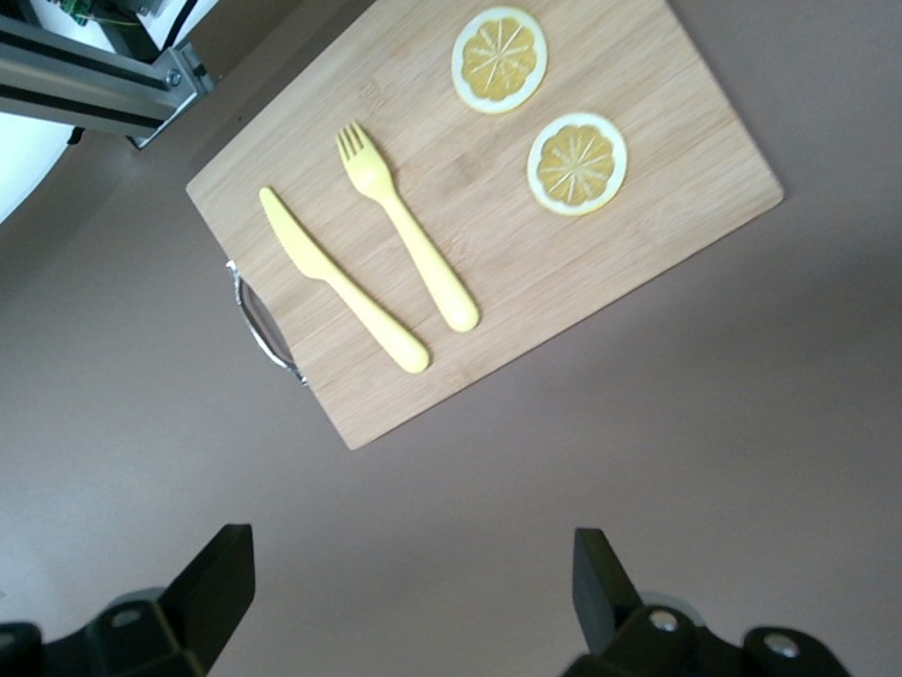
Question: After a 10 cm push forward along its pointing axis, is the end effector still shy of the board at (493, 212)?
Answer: Yes.

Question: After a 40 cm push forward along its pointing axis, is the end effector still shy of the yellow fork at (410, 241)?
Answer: No.

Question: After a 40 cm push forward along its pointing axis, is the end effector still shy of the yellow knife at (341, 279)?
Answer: No.

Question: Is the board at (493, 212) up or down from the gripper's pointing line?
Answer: up

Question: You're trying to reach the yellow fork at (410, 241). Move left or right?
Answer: left

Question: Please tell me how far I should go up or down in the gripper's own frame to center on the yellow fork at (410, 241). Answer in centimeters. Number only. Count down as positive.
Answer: -10.2

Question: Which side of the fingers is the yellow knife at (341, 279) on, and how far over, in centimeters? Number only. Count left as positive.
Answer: +6.6

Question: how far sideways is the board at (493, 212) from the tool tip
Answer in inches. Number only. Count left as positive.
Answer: -1.5

